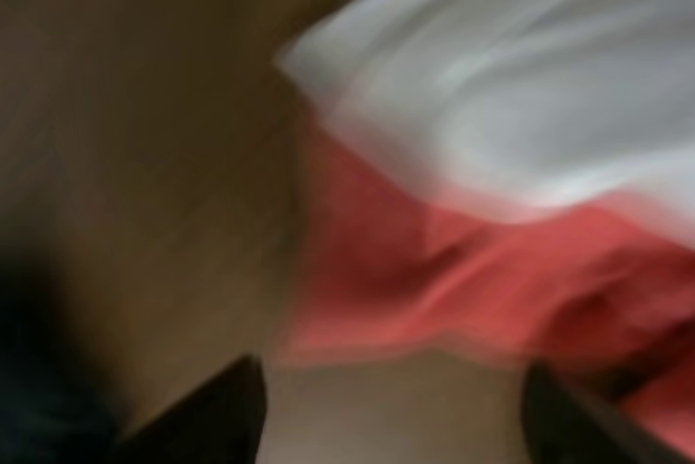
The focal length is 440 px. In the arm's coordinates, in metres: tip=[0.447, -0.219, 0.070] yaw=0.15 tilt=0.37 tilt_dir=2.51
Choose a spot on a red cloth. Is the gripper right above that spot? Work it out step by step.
Red cloth: pixel (567, 289)
Where the gripper would land: (438, 295)
Gap right in the picture ~ 0.040 m
Gap up in the picture ~ 0.005 m
Picture right, in the arm's axes = (cos(yaw), sin(yaw)) = (cos(0.15), sin(0.15)) = (0.989, 0.149)
Picture up, in the arm's axes = (-sin(yaw), cos(yaw)) = (-0.149, 0.989)
Move = gap right * picture right + gap up * picture up = 0.040 * (0.989, 0.149) + 0.005 * (-0.149, 0.989) = (0.039, 0.011) m
Goal = tip + move = (0.447, -0.219) + (0.039, 0.011) = (0.486, -0.208) m
Length of the move = sqrt(0.039**2 + 0.011**2) = 0.041 m
Lined up (within 0.02 m)? 0.041 >= 0.02, so no
